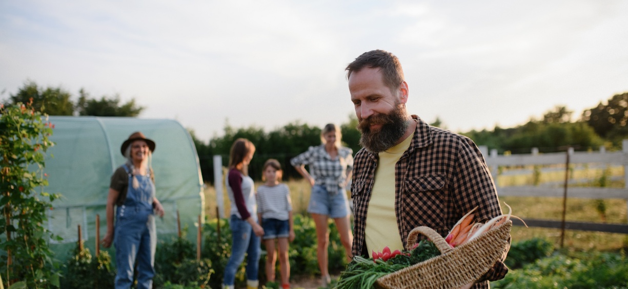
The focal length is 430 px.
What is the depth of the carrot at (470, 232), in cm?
161.1
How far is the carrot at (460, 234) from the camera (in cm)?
162.5
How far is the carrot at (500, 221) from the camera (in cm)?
157.0
